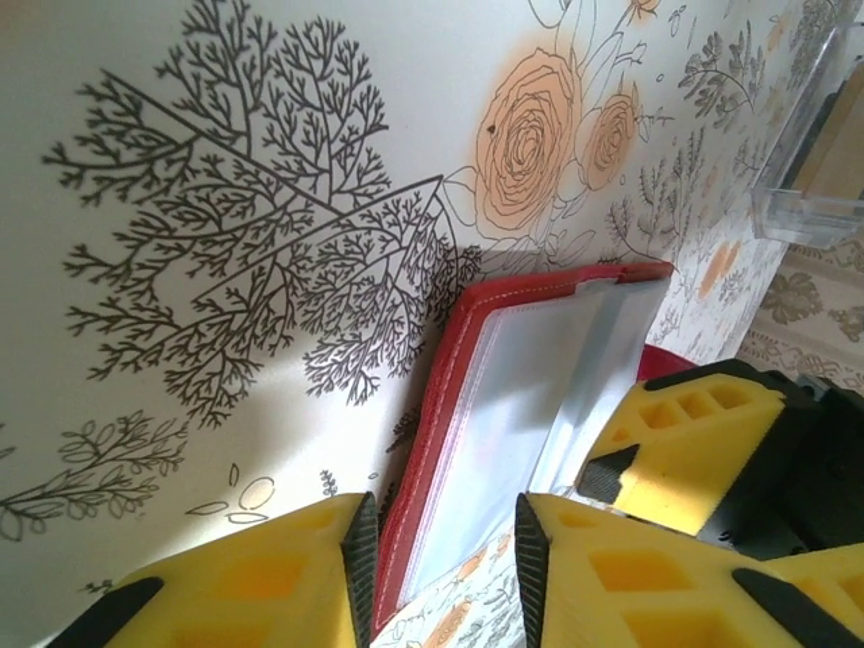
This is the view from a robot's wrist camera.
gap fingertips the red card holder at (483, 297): 4.6 centimetres
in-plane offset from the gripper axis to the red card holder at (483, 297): right 0.8 centimetres, up 2.7 centimetres
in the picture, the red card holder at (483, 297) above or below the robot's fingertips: above
